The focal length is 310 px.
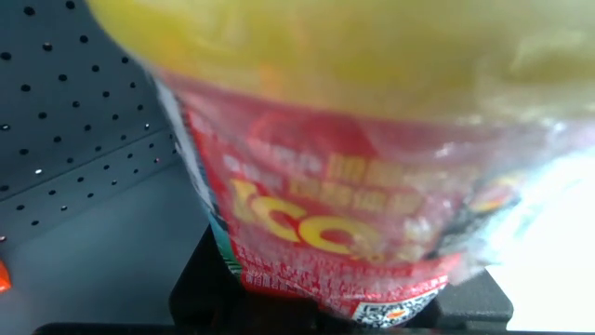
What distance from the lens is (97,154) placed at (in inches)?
12.05

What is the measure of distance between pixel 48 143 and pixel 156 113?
10.2cm

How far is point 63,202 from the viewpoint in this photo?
11.82 inches

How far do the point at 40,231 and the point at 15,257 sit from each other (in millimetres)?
30

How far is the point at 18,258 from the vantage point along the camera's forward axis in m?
0.29

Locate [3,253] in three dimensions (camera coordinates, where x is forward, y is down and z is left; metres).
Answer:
(0.282, 0.077, 0.278)

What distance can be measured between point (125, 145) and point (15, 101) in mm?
98

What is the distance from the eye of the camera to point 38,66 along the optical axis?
24.1cm

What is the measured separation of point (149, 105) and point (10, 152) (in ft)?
0.40

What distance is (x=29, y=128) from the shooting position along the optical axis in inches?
10.01

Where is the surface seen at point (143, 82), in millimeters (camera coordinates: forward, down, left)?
(309, -92, 159)

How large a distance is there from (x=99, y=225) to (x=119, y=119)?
0.402 feet

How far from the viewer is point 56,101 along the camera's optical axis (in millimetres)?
260

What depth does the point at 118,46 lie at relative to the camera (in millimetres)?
277

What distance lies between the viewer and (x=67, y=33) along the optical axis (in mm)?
245

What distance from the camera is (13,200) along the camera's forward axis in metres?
0.27

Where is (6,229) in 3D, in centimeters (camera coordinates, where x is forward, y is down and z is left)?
(27.4, 5.3, 26.8)
